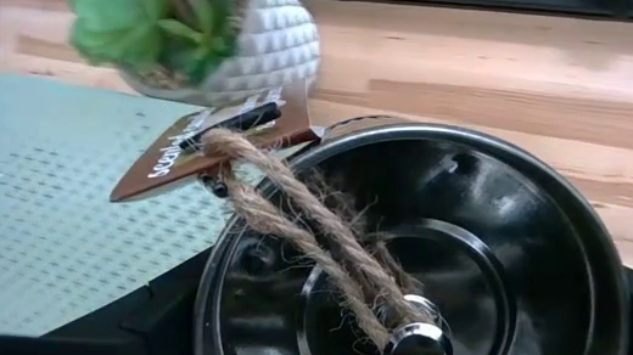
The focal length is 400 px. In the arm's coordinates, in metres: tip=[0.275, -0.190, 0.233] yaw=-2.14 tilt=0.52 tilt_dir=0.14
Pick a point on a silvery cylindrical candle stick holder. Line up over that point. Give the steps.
Silvery cylindrical candle stick holder: pixel (449, 253)
Spot straight below the gripper: (396, 250)
Error right in the picture ≈ 0.017 m
Error up in the picture ≈ 0.003 m
Picture right, in the arm's axes = (cos(yaw), sin(yaw)) = (cos(-2.14), sin(-2.14)) = (-0.539, -0.842)
Picture up, in the arm's axes = (-sin(yaw), cos(yaw)) = (0.842, -0.539)
Move = error right × picture right + error up × picture up = 0.017 × (-0.539, -0.842) + 0.003 × (0.842, -0.539) = (-0.007, -0.016) m
Goal = tip + move = (0.275, -0.190) + (-0.007, -0.016) = (0.268, -0.206) m
Length of the move = √((-0.007)² + (-0.016)²) = 0.017 m
Already lined up (within 0.02 m)? 0.017 < 0.02, so yes
